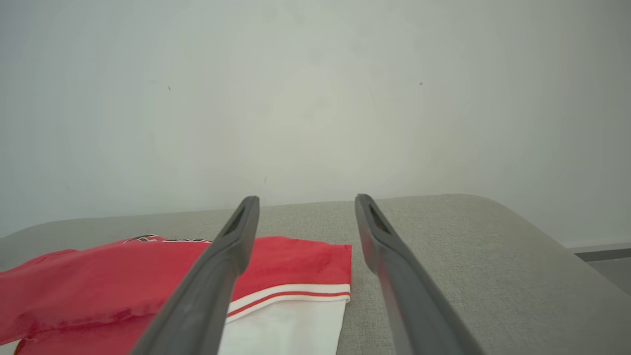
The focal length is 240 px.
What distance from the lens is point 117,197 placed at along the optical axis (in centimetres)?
69.1

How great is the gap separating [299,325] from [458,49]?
61.1cm

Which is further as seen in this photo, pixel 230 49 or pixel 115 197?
pixel 115 197

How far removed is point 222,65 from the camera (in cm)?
54.4

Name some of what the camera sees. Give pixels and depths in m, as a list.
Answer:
- garment [98, 281]: 0.248 m

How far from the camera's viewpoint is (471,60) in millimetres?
514

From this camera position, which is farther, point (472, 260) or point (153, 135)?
point (153, 135)

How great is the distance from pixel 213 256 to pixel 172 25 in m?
0.656

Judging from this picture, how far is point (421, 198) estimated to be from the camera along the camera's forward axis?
48.0cm

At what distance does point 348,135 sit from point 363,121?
0.047m

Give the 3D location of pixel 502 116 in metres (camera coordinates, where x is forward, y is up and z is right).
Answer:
(0.549, 0.184, 0.431)

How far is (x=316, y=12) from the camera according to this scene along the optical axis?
0.499 meters

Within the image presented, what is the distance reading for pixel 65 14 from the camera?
0.517m

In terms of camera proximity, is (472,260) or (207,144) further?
(207,144)

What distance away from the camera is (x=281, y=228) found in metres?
0.401

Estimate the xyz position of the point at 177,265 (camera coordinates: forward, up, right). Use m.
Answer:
(0.264, -0.077, -0.153)

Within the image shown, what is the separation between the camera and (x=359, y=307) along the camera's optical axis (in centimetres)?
25.0

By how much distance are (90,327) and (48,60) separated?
710 millimetres
